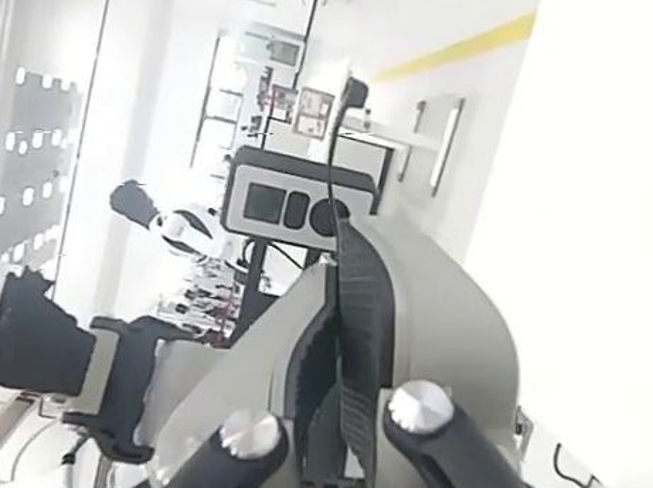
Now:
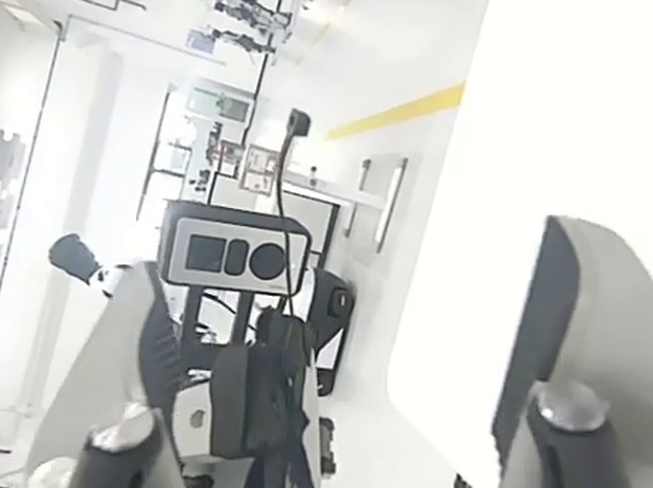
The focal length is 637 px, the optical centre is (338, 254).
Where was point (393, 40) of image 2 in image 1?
out of view
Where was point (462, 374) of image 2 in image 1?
[532, 315]
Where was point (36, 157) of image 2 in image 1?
[92, 106]
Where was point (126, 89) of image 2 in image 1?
[178, 35]
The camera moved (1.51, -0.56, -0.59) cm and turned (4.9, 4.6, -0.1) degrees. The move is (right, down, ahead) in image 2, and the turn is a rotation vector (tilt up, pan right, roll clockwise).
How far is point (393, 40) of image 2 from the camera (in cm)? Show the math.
In image 1: out of view, so can't triangulate
Depth ≈ 375.4 cm
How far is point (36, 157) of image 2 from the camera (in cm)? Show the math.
In image 1: (92, 106)
Lens distortion: small
Corrected for the turn = (92, 106) rotated by (-4.9, -4.6, 0.1) degrees = (36, 158)
Shift in y = 158 - 157 = 1 px, too small to triangulate
Depth ≈ 696.8 cm
